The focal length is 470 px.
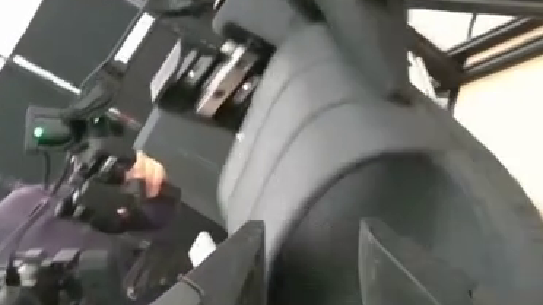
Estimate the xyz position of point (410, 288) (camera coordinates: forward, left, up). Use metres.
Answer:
(0.075, -0.022, -0.022)

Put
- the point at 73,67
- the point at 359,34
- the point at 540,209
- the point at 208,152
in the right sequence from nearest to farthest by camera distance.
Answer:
1. the point at 359,34
2. the point at 208,152
3. the point at 540,209
4. the point at 73,67

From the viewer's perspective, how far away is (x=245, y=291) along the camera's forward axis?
73 mm

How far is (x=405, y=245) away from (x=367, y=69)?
7.6 cm

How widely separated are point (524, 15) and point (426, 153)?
561 mm

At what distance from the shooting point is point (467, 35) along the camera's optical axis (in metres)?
0.779

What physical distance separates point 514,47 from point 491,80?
0.185ft

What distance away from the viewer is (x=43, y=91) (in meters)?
2.059

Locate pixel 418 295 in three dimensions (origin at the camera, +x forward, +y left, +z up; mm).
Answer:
(72, -22, -22)

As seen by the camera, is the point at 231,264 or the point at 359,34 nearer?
the point at 231,264

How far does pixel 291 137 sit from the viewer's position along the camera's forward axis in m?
0.147

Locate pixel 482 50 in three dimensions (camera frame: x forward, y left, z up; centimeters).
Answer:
(73.5, -32.7, 15.8)

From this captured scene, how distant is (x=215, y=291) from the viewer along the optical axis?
0.226 ft

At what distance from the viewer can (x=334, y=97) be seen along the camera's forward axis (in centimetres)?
14.4

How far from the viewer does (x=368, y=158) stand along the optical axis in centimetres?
12.6

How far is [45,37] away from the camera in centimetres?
205.0

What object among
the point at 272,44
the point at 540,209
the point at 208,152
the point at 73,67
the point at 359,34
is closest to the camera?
the point at 359,34

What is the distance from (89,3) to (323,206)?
7.390 ft

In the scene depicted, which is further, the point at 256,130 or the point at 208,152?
the point at 208,152

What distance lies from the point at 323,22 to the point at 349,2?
15 mm

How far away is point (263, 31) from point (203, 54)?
3.8 cm

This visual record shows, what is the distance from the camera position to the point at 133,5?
2168 mm

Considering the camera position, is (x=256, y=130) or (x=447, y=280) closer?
(x=447, y=280)
